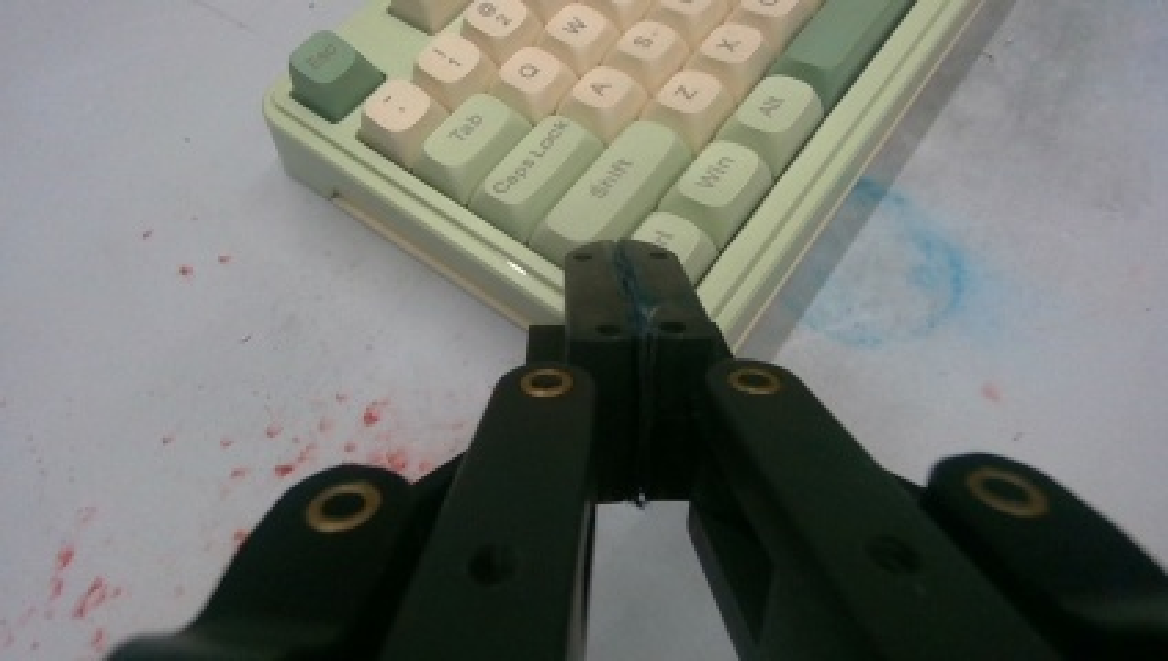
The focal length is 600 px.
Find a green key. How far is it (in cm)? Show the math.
Pixel: (334, 75)
Opposite edges: (304, 104), (354, 48)
Size in the image = √((354 - 304)² + (104 - 48)²) = 75 px
Physical size ≈ 1.9 cm
Distance from the camera = focal length × physical size / size in the image = 600 × 1.9 / 75 = 15.2 cm
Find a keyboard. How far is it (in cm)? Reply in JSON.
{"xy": [522, 130], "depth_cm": 14.6}
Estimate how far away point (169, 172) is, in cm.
19.8
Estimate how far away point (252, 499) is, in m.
0.143
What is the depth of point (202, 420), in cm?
15.5
